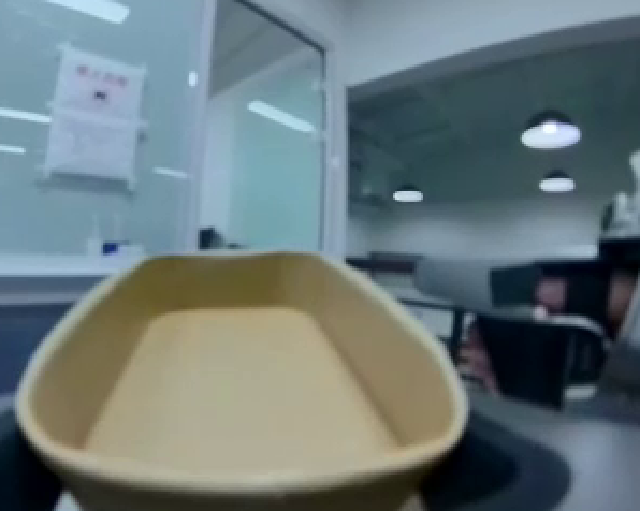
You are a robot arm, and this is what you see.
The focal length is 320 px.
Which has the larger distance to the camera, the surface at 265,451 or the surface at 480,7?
surface at 480,7
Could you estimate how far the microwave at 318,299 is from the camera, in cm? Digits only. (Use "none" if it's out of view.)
none
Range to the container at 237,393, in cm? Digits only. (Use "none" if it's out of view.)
11.8
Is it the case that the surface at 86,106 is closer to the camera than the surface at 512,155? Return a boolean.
true
